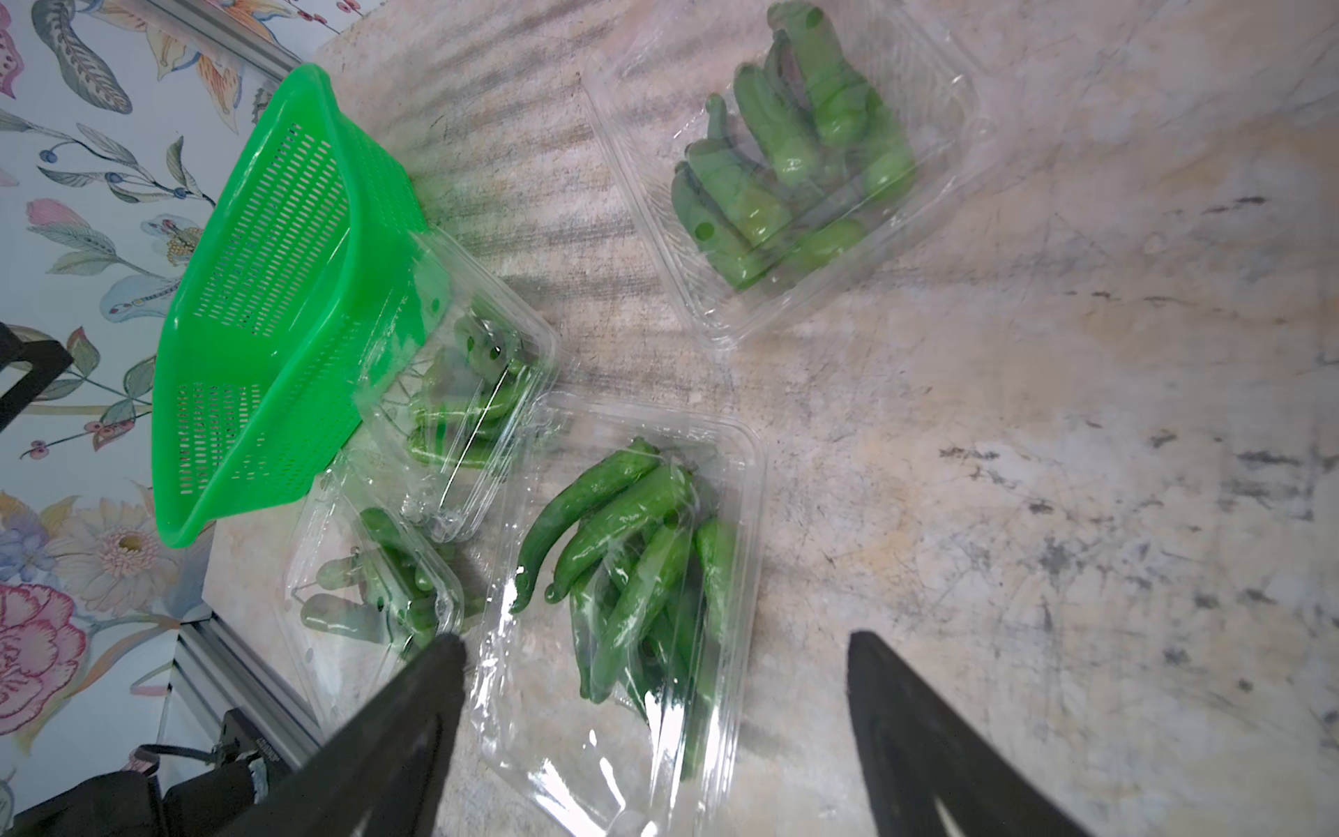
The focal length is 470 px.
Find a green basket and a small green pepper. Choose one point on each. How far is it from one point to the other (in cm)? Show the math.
Green basket: at (300, 271), depth ≈ 51.9 cm
Small green pepper: at (630, 463), depth ≈ 24.0 cm
Gap in the image plane ≈ 41.3 cm
Depth gap = 51.9 - 24.0 = 27.9 cm
Straight-line distance = sqrt(gap in the image plane^2 + depth gap^2) = sqrt(41.3^2 + 27.9^2) = 49.8 cm
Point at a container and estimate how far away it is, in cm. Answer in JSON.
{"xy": [621, 771], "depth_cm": 26.1}
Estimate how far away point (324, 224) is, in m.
0.495
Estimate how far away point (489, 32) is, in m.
0.431
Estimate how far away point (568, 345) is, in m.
0.326
